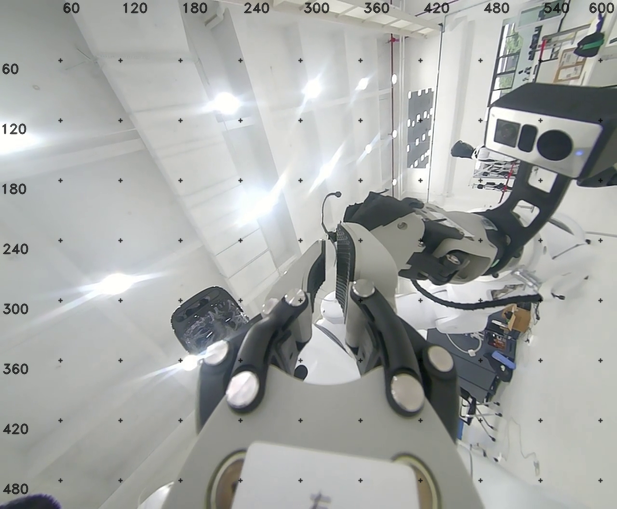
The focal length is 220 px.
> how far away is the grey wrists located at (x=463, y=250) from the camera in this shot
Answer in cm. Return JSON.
{"result_cm": 18.5}
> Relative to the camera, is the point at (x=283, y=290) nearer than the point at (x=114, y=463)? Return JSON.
{"result": true}
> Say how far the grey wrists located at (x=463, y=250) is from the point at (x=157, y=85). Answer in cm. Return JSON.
{"result_cm": 270.0}
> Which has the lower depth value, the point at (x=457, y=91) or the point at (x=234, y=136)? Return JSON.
{"result": "point at (x=234, y=136)"}
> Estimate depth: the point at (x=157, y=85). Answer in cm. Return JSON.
{"result_cm": 188.4}
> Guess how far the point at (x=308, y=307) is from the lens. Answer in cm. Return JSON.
{"result_cm": 9.7}
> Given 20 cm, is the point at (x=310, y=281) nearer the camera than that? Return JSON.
{"result": true}
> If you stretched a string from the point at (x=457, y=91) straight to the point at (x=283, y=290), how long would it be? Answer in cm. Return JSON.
{"result_cm": 648.0}
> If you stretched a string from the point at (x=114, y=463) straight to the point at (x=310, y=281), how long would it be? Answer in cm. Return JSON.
{"result_cm": 451.9}
